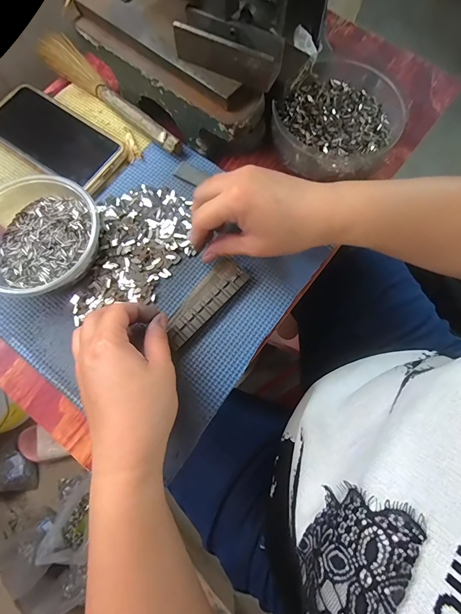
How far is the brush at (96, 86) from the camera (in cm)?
36.2
